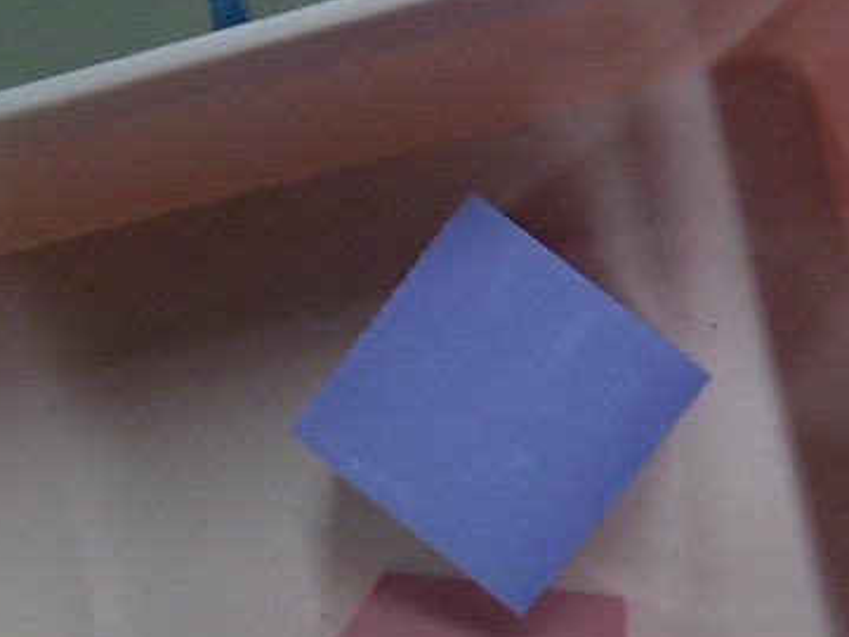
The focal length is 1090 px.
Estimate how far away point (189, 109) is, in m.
0.202
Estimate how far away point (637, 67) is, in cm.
25.3
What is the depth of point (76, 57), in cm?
28.5
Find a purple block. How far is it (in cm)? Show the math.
Position in the image: (498, 404)
Endpoints: (405, 525), (591, 284)
Size in pixels = √((591 − 405)² + (525 − 284)²) = 304 px
Physical size ≈ 6.2 cm
Depth = focal length × physical size / size in pixels = 1090 × 6.2 / 304 = 22.2 cm
